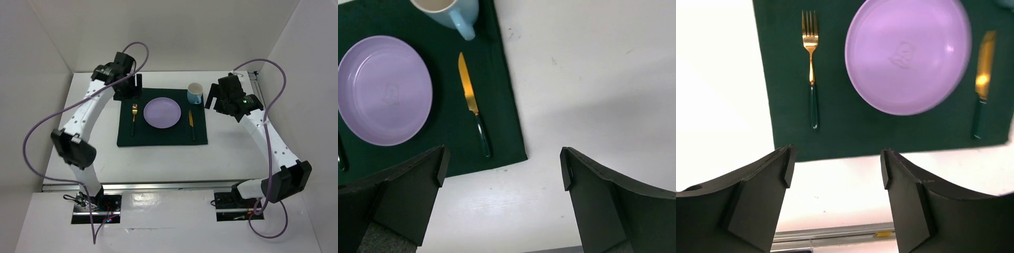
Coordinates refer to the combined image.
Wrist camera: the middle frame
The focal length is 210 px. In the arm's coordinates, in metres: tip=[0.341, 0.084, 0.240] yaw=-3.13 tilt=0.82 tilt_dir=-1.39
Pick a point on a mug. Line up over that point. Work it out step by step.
Mug: pixel (449, 10)
Going straight down, the gripper lands at: (532, 127)
Gap right in the image ≈ -0.096 m
Gap up in the image ≈ 0.157 m
Image right, in the arm's axes = (cos(yaw), sin(yaw)) = (cos(-3.13), sin(-3.13)) = (-1.000, -0.012)
Image up, in the arm's axes = (-sin(yaw), cos(yaw)) = (0.012, -1.000)
Move = gap right × image right + gap up × image up = -0.096 × (-1.000, -0.012) + 0.157 × (0.012, -1.000) = (0.098, -0.156) m
New position = tip + move = (0.341, 0.084) + (0.098, -0.156) = (0.439, -0.072) m
Distance to move = √(0.098² + (-0.156)²) = 0.184 m
Lined up before moving (within 0.02 m)? 0.184 ≥ 0.02, so no
